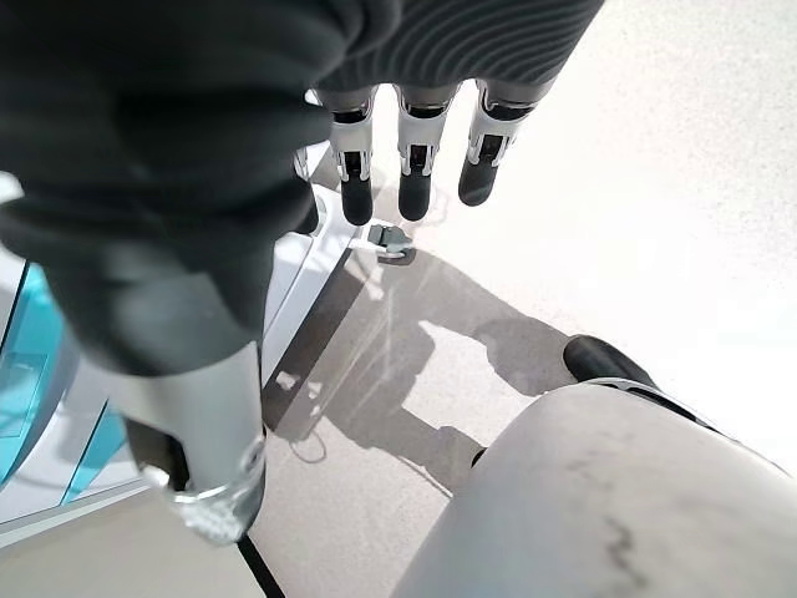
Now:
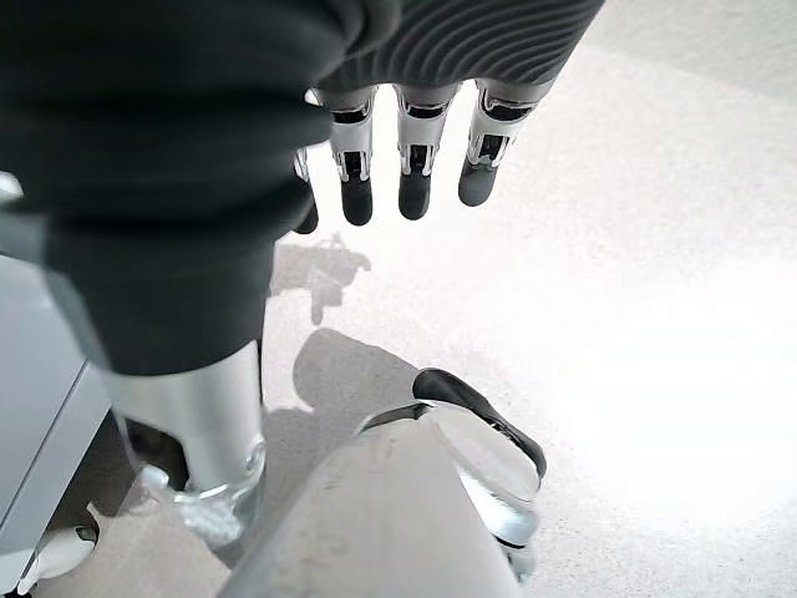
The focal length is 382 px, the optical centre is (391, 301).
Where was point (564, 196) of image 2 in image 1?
[763, 153]
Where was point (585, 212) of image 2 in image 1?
[788, 174]
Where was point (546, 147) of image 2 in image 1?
[747, 93]
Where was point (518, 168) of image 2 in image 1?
[707, 117]
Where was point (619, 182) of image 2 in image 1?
out of view
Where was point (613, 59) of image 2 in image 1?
out of view
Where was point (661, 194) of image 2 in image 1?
out of view
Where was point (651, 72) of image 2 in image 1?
out of view
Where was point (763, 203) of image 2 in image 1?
out of view
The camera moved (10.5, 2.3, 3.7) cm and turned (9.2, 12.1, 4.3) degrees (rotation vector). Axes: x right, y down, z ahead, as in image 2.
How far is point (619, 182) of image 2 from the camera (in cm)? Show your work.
Match in image 1: out of view, so can't triangulate
Estimated depth ≈ 60.7 cm
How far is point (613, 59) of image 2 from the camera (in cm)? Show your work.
Match in image 1: out of view, so can't triangulate
Estimated depth ≈ 63.6 cm
